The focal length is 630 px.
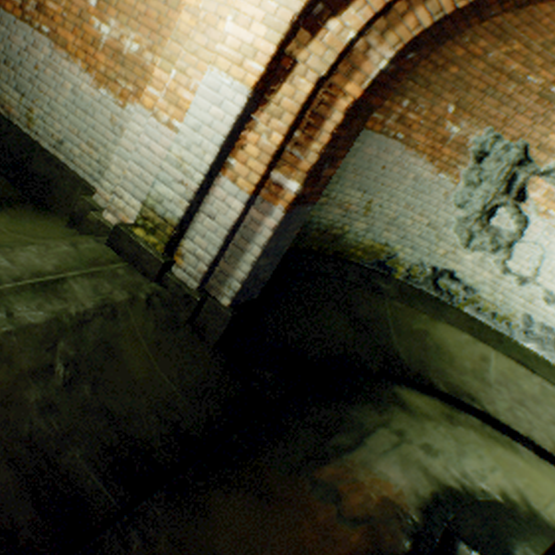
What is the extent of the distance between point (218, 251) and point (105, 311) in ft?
3.92

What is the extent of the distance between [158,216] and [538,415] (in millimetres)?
6001

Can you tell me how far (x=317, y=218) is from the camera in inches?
310

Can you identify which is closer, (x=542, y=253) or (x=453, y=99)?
(x=453, y=99)

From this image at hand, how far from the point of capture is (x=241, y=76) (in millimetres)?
5058

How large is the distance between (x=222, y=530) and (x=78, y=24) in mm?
5092

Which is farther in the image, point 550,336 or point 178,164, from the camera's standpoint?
point 550,336

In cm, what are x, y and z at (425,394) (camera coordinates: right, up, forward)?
(167, -135, 821)

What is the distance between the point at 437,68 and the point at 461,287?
3333 mm

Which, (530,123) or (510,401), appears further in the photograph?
(510,401)

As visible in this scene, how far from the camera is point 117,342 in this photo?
4768mm

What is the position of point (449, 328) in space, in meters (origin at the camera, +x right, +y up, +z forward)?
(2.24, -0.66, 9.41)

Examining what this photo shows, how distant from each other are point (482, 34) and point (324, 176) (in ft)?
9.11

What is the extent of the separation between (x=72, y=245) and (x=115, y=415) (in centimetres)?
173

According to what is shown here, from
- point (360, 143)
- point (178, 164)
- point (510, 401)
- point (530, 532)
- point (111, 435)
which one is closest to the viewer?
point (111, 435)

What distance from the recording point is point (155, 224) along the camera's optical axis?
559cm

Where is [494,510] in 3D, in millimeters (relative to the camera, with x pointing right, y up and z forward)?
(1856, -2058, 6361)

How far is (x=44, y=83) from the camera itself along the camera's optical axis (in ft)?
21.5

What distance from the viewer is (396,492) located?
590 centimetres

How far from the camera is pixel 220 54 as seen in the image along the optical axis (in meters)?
5.10

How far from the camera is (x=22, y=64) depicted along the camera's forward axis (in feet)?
21.8

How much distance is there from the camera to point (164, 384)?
4.93m

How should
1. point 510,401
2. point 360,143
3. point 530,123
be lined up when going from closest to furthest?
point 360,143 < point 530,123 < point 510,401
